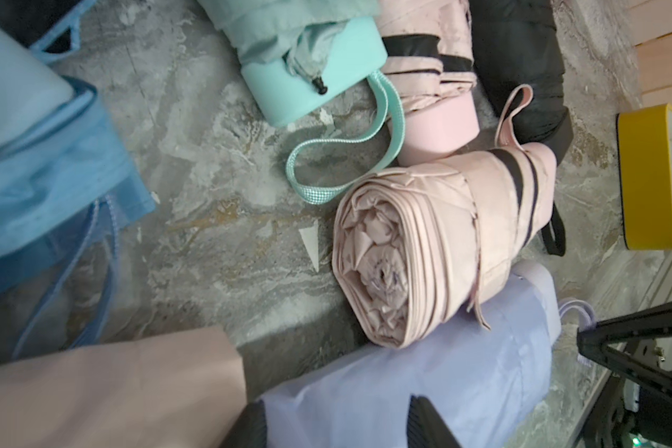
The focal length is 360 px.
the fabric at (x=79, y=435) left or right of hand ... Left.
